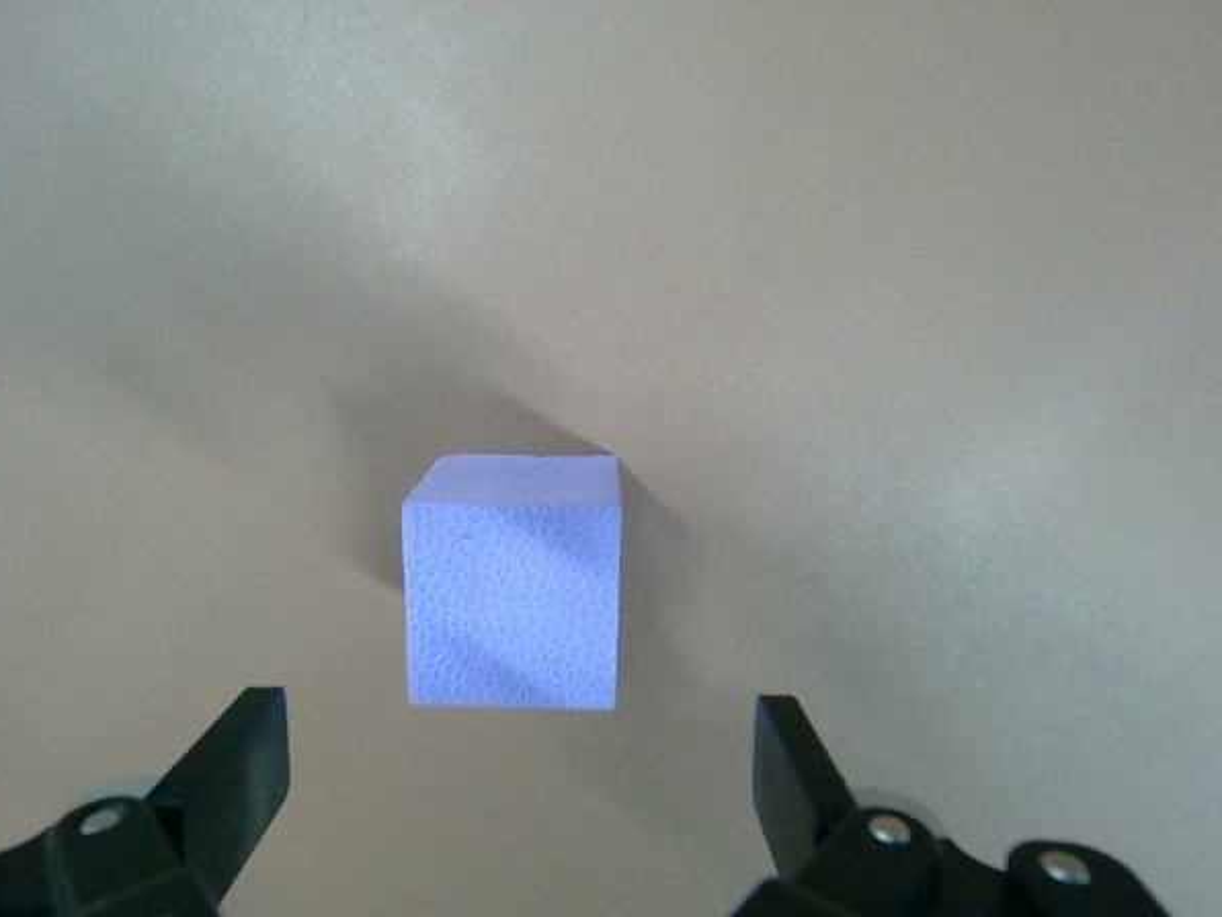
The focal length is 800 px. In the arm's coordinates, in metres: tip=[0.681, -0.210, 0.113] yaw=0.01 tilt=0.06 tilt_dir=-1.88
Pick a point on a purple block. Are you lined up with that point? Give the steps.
Purple block: pixel (513, 583)
Spot straight below the gripper: (538, 632)
Error right in the picture ≈ -0.006 m
Error up in the picture ≈ 0.013 m
Picture right, in the arm's axes = (cos(yaw), sin(yaw)) = (cos(0.01), sin(0.01)) = (1.000, 0.010)
Picture up, in the arm's axes = (-sin(yaw), cos(yaw)) = (-0.010, 1.000)
Move = error right × picture right + error up × picture up = -0.006 × (1.000, 0.010) + 0.013 × (-0.010, 1.000) = (-0.006, 0.013) m
Goal = tip + move = (0.681, -0.210) + (-0.006, 0.013) = (0.675, -0.197) m
Distance to move = √((-0.006)² + 0.013²) = 0.014 m
Lined up (within 0.02 m)? 0.014 < 0.02, so yes
